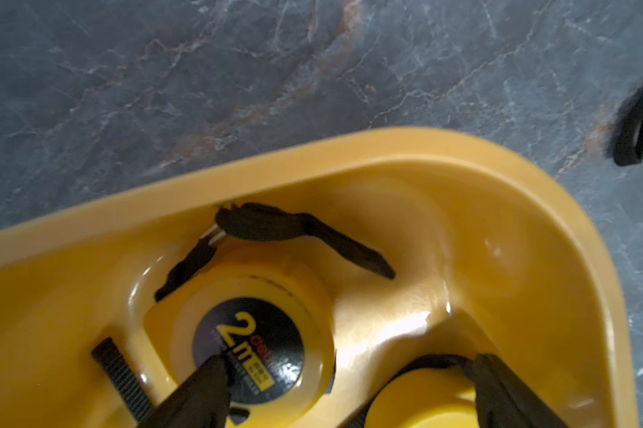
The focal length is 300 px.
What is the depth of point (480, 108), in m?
0.12
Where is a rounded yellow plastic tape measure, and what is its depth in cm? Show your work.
Location: (252, 309)
Opposite edges: (201, 271), (307, 409)
Apparent size = sqrt((307 - 201)^2 + (409 - 271)^2) = 174 px
True size ≈ 5.2 cm
Distance = focal length * true size / apparent size = 300 * 5.2 / 174 = 9.0 cm
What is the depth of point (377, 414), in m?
0.12
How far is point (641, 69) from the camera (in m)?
0.12
